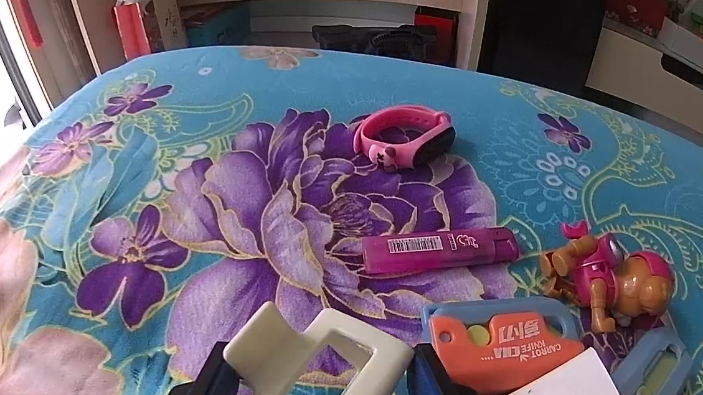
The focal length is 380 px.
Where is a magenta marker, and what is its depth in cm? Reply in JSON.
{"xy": [439, 250], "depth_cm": 18.0}
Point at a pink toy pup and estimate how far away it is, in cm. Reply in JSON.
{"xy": [610, 280], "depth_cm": 14.6}
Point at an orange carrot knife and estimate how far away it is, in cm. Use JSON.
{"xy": [499, 349], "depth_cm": 13.5}
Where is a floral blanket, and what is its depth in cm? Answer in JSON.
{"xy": [75, 260], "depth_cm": 18.8}
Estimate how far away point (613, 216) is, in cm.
19.6
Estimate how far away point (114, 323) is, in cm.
16.8
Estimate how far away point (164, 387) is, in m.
0.147
